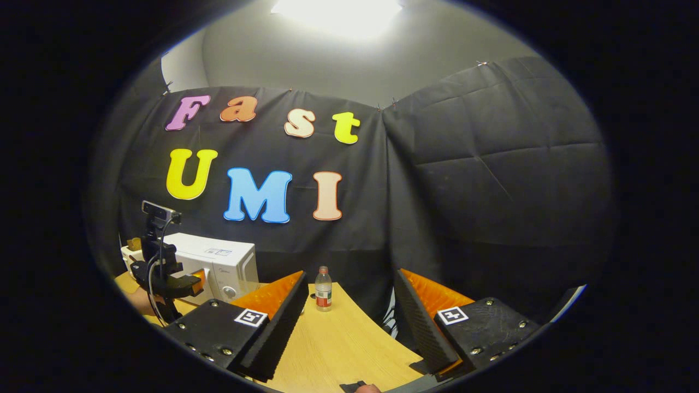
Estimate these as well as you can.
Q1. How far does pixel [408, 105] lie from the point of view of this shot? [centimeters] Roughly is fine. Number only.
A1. 91

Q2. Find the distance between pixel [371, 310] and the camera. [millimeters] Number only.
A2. 984

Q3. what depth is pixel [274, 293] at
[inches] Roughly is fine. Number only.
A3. 4

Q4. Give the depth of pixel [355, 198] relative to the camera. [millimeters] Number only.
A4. 1061

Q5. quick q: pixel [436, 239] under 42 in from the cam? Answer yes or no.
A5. Yes

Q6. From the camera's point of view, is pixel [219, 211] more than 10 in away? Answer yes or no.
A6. Yes

